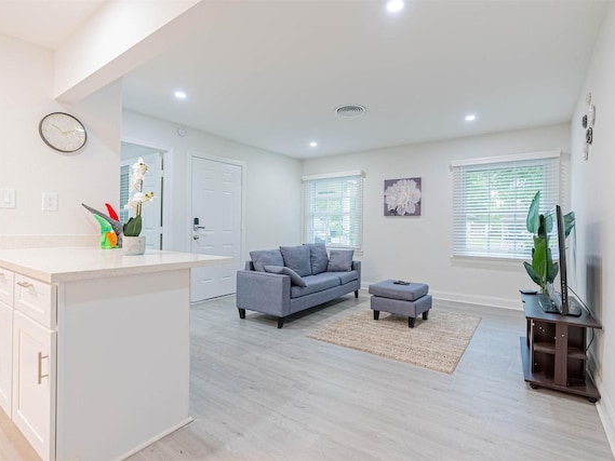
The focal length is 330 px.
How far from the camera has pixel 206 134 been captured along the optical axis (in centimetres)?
477

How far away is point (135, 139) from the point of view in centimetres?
393

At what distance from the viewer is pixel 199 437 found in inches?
66.8

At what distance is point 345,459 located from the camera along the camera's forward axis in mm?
1577

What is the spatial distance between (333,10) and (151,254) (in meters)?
1.88

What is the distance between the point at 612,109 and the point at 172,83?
3342mm

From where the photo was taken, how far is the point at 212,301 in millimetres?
4722

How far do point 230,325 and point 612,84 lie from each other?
11.9 ft

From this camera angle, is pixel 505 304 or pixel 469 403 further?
pixel 505 304

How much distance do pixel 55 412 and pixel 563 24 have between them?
3.55 meters

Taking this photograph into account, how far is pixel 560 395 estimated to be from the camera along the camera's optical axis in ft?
7.29

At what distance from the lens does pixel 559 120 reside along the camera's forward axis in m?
4.19

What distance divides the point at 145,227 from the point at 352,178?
3.51 m

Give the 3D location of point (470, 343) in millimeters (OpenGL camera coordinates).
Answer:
(1537, -1070, -3173)

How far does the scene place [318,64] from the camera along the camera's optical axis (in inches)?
108

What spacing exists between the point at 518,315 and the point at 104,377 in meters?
4.48

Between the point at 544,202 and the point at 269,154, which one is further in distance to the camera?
the point at 269,154

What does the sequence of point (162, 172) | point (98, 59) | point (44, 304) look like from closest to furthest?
point (44, 304)
point (98, 59)
point (162, 172)

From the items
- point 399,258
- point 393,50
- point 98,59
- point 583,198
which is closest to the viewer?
point 98,59

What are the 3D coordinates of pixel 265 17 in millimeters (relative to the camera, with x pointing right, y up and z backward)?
(-274, 1378, -2147)

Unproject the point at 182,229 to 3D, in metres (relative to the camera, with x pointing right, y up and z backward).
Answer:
(-1.68, 0.01, -4.43)

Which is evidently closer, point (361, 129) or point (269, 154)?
point (361, 129)

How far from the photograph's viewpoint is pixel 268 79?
304 cm
